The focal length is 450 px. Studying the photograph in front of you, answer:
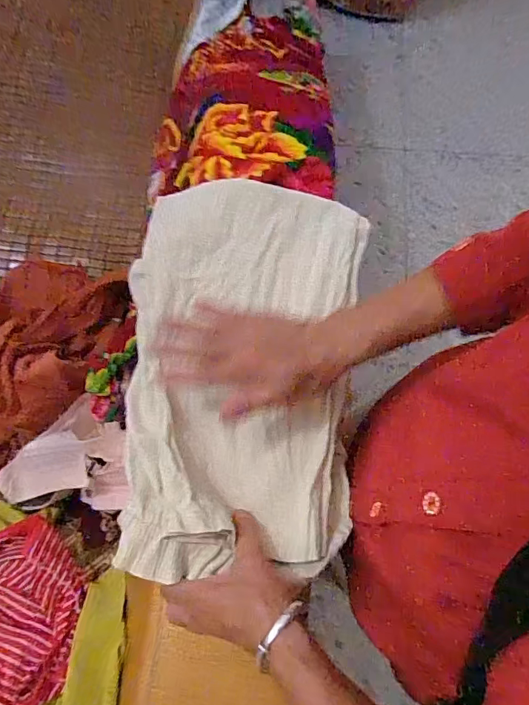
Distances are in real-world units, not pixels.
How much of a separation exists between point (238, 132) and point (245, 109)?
4.7cm

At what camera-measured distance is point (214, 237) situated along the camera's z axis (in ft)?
1.574

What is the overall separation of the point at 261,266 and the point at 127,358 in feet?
0.728

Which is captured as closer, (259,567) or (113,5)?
(259,567)

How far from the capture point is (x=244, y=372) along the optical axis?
37.3 centimetres

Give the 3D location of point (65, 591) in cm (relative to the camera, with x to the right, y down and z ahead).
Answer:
(-23.8, 28.6, 51.7)

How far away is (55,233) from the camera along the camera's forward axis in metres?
0.811

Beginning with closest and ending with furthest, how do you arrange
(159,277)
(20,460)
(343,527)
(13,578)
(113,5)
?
(343,527) → (159,277) → (13,578) → (20,460) → (113,5)

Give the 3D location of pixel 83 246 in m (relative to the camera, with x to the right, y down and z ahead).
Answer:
(-0.329, -0.191, 0.815)

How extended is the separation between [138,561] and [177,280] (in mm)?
267

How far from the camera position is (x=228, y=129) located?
554 millimetres

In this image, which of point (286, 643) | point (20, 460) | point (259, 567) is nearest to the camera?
point (286, 643)

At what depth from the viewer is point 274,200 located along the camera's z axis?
49.3 cm

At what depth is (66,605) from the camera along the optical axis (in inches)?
19.93

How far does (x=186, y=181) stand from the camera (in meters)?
0.569

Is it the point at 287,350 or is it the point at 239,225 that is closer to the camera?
the point at 287,350

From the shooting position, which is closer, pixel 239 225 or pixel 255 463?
pixel 255 463

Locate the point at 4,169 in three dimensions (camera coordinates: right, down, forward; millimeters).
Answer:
(-497, -349, 857)

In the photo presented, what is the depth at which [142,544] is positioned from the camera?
36.5cm

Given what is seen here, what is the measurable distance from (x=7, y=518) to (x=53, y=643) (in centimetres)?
18.4

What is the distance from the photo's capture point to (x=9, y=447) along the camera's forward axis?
0.667 meters

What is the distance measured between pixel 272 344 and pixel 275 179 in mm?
237

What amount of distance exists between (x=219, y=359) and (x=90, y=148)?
0.723 m
